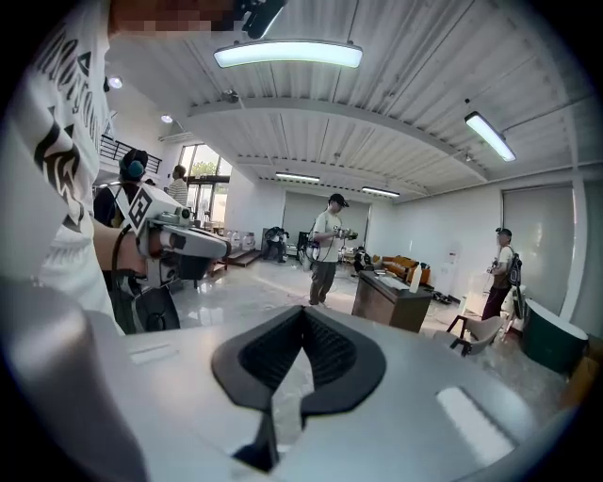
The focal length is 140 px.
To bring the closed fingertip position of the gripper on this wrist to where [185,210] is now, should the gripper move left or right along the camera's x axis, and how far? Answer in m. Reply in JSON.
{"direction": "left", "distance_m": 0.215}

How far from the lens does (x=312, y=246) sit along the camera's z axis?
1.948 metres

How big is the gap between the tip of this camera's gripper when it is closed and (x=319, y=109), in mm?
2144

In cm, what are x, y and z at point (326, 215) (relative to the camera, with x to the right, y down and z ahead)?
(32.4, -32.7, 190.4)

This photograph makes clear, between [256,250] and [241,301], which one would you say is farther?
[256,250]

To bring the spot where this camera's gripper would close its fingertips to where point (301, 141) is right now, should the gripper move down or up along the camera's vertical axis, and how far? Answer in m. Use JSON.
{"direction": "up", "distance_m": 2.005}

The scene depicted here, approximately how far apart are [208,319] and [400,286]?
88.51 inches

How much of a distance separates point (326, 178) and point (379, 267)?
3.613 m

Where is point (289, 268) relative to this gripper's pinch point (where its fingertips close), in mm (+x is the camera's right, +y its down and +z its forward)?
(-371, 816, 3963)

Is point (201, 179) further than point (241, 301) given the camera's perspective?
Yes

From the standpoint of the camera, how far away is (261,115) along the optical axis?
178.0 cm

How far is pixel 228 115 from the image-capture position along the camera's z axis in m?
1.520

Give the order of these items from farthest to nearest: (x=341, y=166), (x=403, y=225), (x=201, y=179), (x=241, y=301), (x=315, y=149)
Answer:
(x=201, y=179), (x=403, y=225), (x=341, y=166), (x=315, y=149), (x=241, y=301)

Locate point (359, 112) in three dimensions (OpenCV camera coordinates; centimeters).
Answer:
(73.7, -164.7, 140.9)

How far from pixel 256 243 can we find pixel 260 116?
4.349m

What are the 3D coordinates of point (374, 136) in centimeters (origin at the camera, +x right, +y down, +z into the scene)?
(122.3, -174.2, 196.2)

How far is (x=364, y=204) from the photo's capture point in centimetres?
543.9

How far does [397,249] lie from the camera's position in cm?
493.9

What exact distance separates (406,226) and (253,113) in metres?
5.547

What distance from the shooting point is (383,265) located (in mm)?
4572

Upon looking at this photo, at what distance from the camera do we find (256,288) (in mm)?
2551

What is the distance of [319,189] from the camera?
5.370m

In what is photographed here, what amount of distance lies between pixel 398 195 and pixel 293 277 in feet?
12.268

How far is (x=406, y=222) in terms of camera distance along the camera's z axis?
4.551 meters

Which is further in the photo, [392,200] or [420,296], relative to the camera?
[392,200]

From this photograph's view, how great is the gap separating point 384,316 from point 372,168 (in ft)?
11.110

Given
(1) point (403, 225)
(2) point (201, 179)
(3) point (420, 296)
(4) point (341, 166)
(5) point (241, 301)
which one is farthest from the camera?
(2) point (201, 179)
